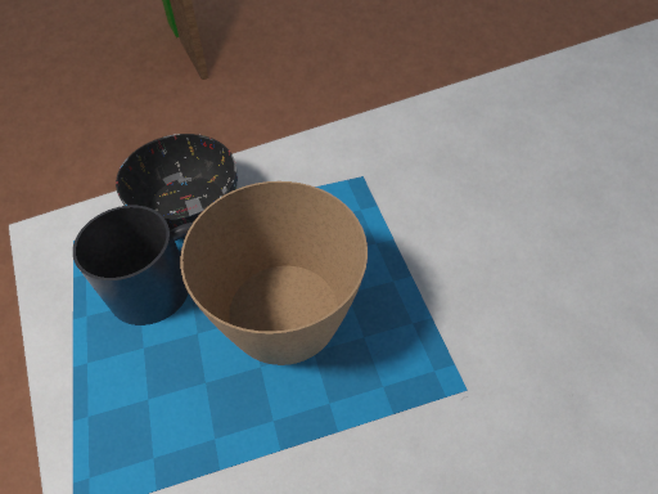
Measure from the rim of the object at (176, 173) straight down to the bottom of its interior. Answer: 4.4 centimeters.
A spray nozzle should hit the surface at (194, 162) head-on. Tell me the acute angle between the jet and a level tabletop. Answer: 31°.
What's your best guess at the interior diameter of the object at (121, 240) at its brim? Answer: 7.0 centimeters.
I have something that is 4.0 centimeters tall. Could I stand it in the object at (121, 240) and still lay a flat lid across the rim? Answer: Yes.
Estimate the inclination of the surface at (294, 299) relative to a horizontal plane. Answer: 0°.
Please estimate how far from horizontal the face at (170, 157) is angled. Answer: 69°.
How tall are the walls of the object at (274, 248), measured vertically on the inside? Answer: 9.5 centimeters.
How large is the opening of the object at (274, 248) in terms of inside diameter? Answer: 13.1 centimeters.
